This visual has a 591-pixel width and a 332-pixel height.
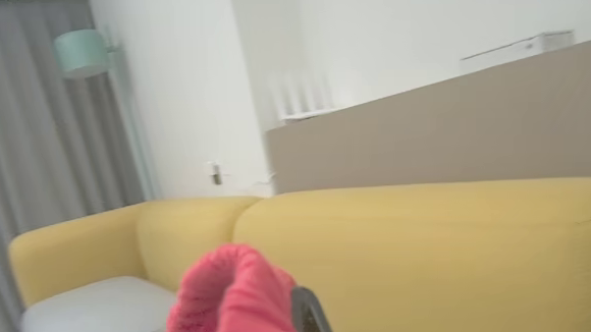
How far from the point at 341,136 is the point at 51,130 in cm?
248.6

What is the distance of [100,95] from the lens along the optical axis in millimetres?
3493

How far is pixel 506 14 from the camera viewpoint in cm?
131.1

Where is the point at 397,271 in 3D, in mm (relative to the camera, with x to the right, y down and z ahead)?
(191, 195, 908)

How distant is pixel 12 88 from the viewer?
126.27 inches

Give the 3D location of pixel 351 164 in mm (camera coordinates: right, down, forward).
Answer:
(164, 0, 1498)

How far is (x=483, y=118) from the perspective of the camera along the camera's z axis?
1.09 metres

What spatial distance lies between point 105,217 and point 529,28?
2126mm

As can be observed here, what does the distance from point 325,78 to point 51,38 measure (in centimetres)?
226.1

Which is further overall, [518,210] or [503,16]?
[503,16]

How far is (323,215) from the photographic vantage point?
1172 millimetres

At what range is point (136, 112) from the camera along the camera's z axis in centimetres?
318.4

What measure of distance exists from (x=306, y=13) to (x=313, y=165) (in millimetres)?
645

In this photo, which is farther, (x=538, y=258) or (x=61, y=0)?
(x=61, y=0)

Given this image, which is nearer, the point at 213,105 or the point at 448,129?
the point at 448,129

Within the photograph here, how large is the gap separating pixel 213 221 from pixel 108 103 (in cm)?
216.0

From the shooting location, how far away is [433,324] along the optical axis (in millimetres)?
841

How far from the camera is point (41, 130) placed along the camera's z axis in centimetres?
326.1

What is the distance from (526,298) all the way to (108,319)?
4.716 feet

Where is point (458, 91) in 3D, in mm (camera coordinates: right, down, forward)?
(353, -157, 1137)

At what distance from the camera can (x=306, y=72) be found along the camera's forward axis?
199.3 centimetres

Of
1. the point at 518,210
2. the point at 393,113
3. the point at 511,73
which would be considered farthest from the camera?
the point at 393,113

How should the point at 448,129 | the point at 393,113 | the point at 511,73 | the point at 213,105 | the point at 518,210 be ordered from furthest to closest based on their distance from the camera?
the point at 213,105
the point at 393,113
the point at 448,129
the point at 511,73
the point at 518,210
